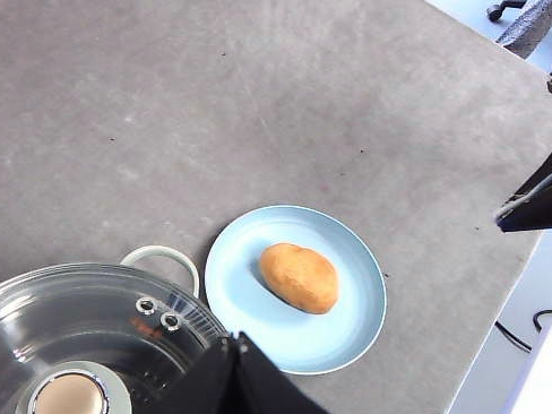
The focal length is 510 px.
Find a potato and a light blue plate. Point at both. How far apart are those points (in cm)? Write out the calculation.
Potato: pixel (299, 275), depth ≈ 52.6 cm
Light blue plate: pixel (304, 343), depth ≈ 54.8 cm
Gap in the image plane ≈ 7.4 cm
Depth gap = 54.8 - 52.6 = 2.2 cm
Straight-line distance = sqrt(gap in the image plane^2 + depth gap^2) = sqrt(7.4^2 + 2.2^2) = 7.7 cm
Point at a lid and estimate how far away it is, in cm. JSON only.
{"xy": [0, 365], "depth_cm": 38.4}
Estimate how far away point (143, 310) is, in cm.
40.6
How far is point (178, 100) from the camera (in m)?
0.700
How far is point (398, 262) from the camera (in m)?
0.620
